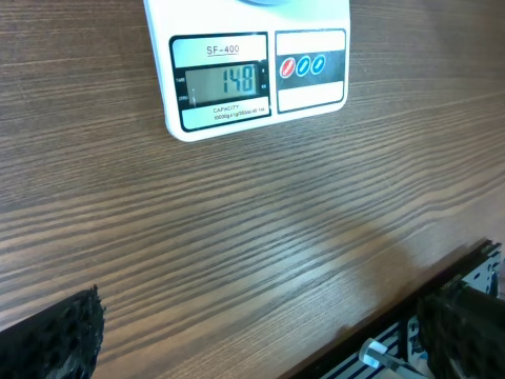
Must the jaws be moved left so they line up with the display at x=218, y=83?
Yes

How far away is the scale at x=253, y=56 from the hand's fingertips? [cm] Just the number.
17.3

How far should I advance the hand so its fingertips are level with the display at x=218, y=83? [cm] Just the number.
14.9

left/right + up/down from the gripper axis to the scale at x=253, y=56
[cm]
left: 1.0, then up: 5.3

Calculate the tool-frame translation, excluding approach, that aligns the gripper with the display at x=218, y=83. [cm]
left: 3.1, then up: 3.8

